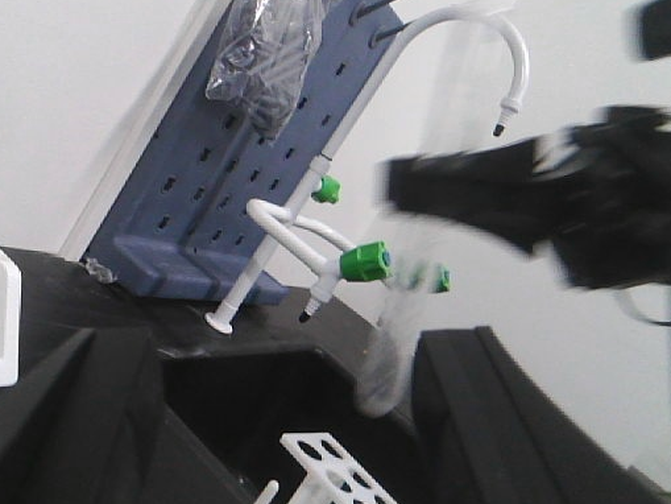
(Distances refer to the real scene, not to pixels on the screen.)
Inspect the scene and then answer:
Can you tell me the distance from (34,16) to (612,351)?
3.848 feet

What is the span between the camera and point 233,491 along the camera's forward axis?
57.8cm

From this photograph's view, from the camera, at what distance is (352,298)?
1552 mm

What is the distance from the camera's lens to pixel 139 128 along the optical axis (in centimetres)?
77.1

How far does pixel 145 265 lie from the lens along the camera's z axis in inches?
31.14

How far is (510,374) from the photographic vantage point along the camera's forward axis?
0.11 meters

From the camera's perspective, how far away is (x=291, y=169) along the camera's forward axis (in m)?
1.07

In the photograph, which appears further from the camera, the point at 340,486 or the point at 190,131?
the point at 190,131

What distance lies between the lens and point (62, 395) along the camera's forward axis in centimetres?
9.4

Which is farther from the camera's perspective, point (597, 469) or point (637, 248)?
point (637, 248)

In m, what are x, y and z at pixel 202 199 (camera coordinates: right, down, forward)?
(-0.191, -0.074, 0.918)

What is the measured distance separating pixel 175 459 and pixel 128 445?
503 millimetres

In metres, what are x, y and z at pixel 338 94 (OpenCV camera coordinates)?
(0.005, -0.258, 1.048)

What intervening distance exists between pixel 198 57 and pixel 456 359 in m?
0.72

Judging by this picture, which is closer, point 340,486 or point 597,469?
point 597,469

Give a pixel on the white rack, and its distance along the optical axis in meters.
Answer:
[347,499], 0.477 meters

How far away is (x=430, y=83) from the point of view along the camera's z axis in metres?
1.38

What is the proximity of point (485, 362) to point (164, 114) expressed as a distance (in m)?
0.74
